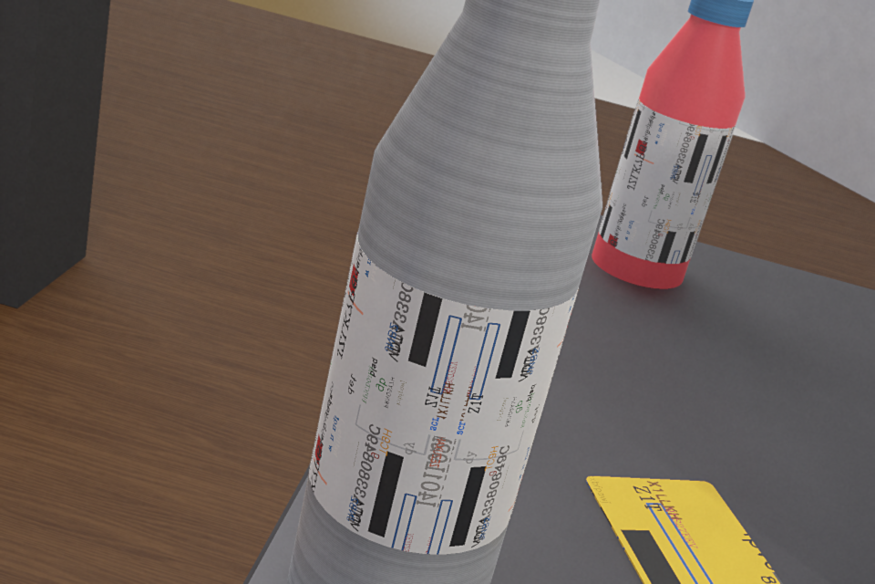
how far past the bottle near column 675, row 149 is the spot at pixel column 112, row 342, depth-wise The spot at pixel column 112, row 342 is farther by 1.66 metres.
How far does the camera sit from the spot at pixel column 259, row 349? 2.35 metres, roughly.
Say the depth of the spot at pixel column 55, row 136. Looks like 2.23 metres.
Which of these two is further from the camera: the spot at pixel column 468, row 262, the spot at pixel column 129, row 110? The spot at pixel column 129, row 110 is further.
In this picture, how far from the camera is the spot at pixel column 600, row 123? It's about 4.48 metres away.
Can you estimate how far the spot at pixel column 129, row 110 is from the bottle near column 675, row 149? It comes to 3.08 metres.
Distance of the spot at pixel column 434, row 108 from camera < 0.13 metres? No
